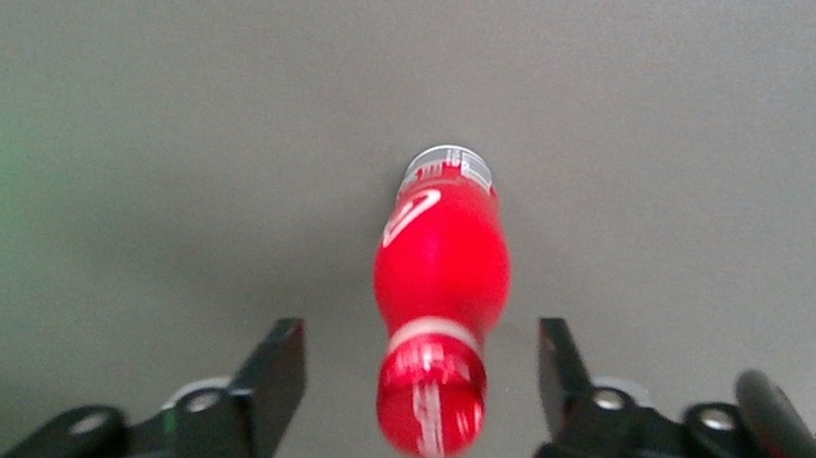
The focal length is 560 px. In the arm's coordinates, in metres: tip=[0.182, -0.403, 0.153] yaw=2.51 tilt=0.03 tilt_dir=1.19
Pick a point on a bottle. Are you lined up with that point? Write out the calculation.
Bottle: pixel (439, 294)
Spot straight below the gripper: (413, 340)
Gap right in the image: about 0.007 m
Gap up in the image: about 0.010 m
Image right, in the arm's axes = (cos(yaw), sin(yaw)) = (cos(2.51), sin(2.51)) = (-0.807, 0.590)
Image up, in the arm's axes = (-sin(yaw), cos(yaw)) = (-0.590, -0.807)
Move = gap right * image right + gap up * image up = 0.007 * (-0.807, 0.590) + 0.010 * (-0.590, -0.807) = (-0.012, -0.004) m
Target = tip + move = (0.182, -0.403) + (-0.012, -0.004) = (0.170, -0.407) m
Distance to move = sqrt((-0.012)^2 + (-0.004)^2) = 0.013 m
Lined up (within 0.02 m)? 0.013 < 0.02, so yes
